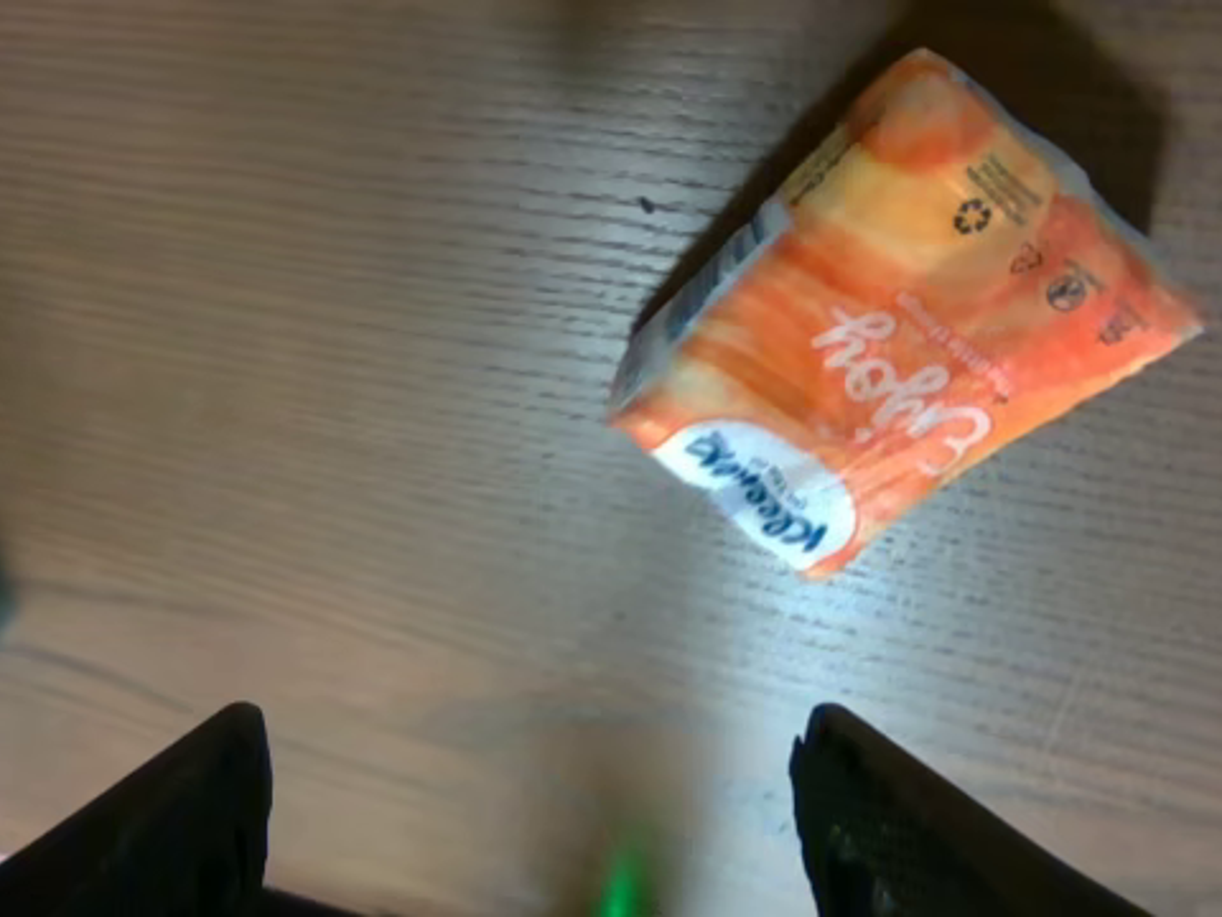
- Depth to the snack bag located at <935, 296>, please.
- Approximately 11.3 cm.
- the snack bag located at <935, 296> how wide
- Close to 5.0 cm.
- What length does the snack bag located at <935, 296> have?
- It's about 7.1 cm long.
